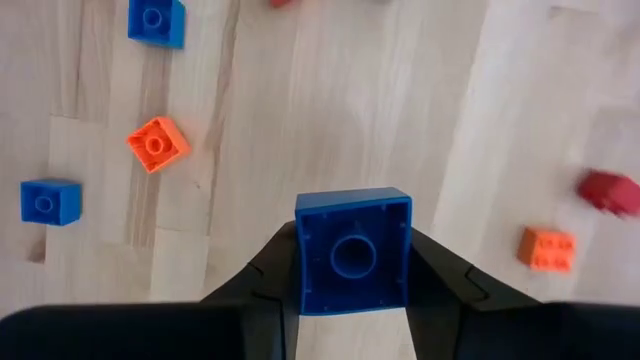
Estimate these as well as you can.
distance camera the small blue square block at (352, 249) 93 mm
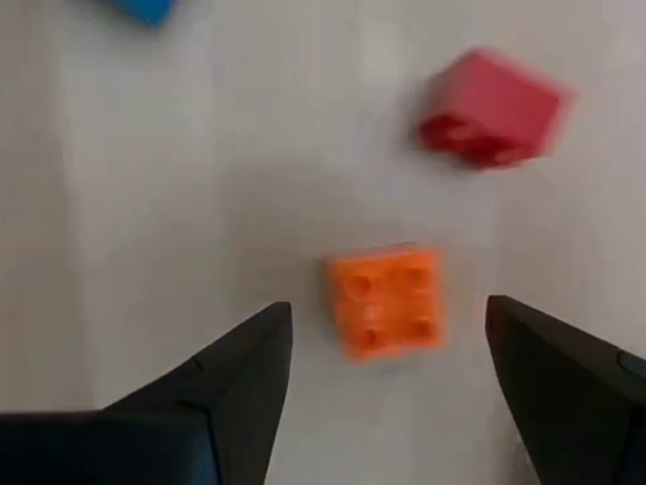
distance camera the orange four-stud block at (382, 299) 130 mm
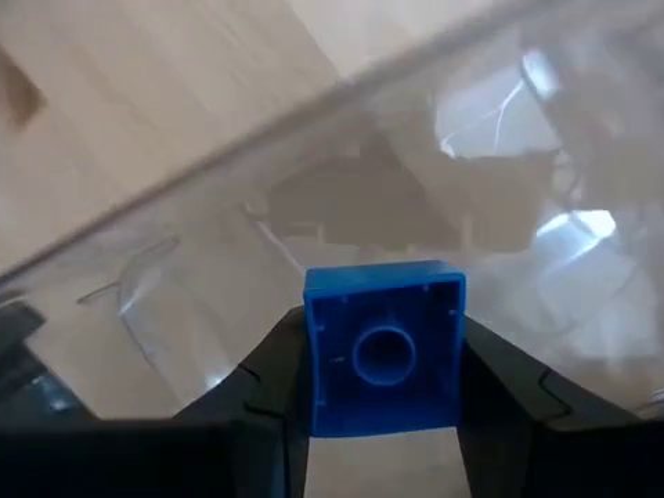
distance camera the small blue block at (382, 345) 91 mm
